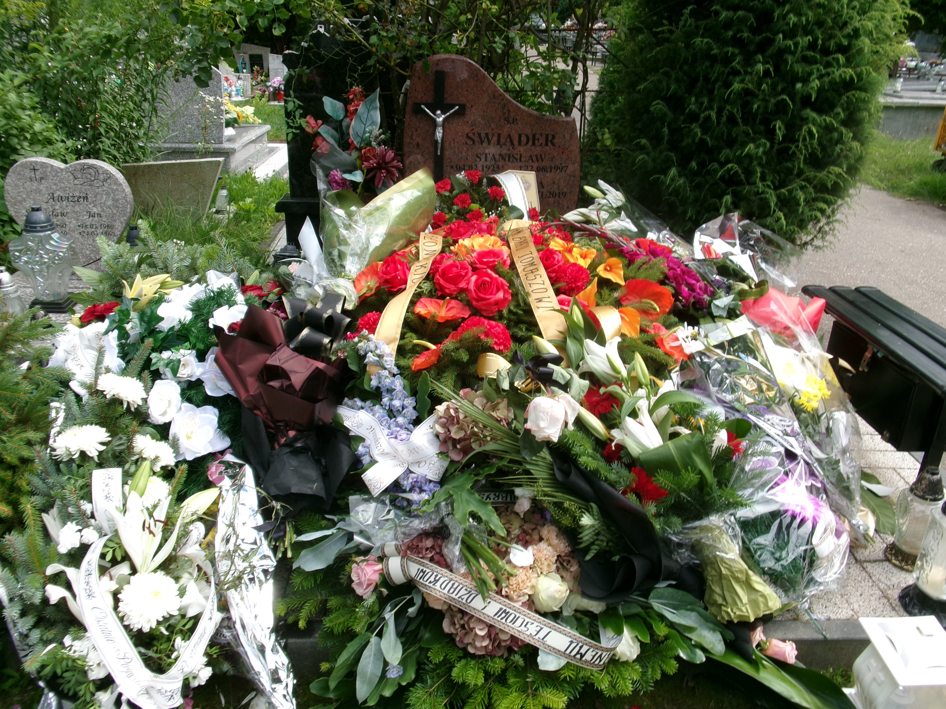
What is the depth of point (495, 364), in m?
1.985
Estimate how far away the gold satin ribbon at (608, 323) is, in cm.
200.0
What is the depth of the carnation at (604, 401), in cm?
185.0
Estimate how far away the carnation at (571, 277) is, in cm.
215.0
